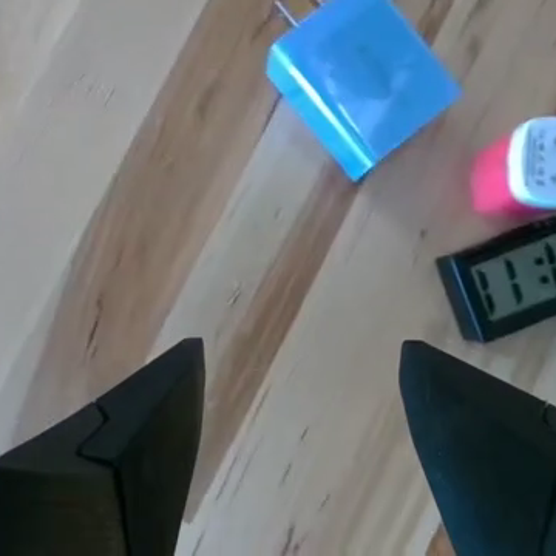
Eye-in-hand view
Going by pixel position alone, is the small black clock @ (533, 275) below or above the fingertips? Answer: above
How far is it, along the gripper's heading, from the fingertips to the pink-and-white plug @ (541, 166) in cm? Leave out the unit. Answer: 7.5
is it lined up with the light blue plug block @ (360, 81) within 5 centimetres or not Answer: no
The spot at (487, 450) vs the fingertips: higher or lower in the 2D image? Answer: lower
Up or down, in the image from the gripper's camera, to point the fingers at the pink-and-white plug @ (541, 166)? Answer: up
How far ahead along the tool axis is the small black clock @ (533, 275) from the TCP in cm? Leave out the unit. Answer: 8.2
